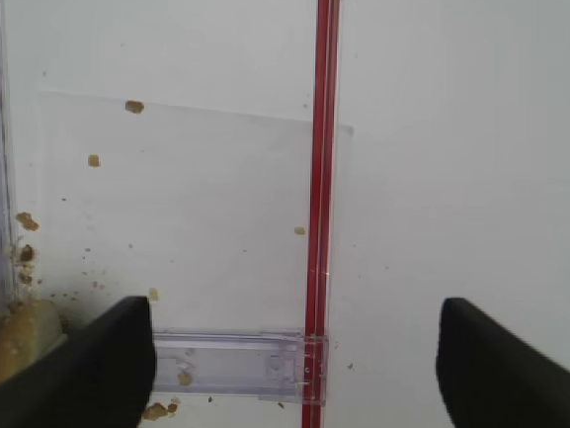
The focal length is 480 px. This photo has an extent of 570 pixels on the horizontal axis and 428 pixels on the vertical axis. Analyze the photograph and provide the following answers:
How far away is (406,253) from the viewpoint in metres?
0.26

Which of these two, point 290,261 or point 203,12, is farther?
point 290,261

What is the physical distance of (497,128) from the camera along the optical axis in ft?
0.79

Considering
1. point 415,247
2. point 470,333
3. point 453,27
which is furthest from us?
point 415,247

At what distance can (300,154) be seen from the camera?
0.807 ft

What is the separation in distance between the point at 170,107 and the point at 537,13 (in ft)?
0.61

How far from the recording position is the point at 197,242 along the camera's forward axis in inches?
10.09

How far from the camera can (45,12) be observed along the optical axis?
236 millimetres

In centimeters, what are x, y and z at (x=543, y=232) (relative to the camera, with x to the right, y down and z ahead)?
(13.5, 1.0, 25.1)

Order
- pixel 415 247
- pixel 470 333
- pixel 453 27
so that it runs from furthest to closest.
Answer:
pixel 415 247
pixel 453 27
pixel 470 333

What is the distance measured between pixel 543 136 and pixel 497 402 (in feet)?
0.63

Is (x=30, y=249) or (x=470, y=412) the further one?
(x=30, y=249)

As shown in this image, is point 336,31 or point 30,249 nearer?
point 336,31

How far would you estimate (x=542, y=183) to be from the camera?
0.25 m

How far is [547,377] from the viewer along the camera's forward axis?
0.08 metres

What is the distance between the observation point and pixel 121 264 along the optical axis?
260 millimetres

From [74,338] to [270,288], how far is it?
16.7 centimetres

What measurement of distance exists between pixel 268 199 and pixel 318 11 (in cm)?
9.6

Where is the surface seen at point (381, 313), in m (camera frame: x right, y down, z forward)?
(0.052, 0.054, 0.262)

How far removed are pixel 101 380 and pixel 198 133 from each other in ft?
0.55

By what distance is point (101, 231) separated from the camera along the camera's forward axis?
25.6cm

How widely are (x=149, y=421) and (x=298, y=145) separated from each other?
0.17 metres

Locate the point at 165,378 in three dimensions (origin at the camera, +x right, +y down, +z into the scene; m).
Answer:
(-0.066, 0.090, 0.272)
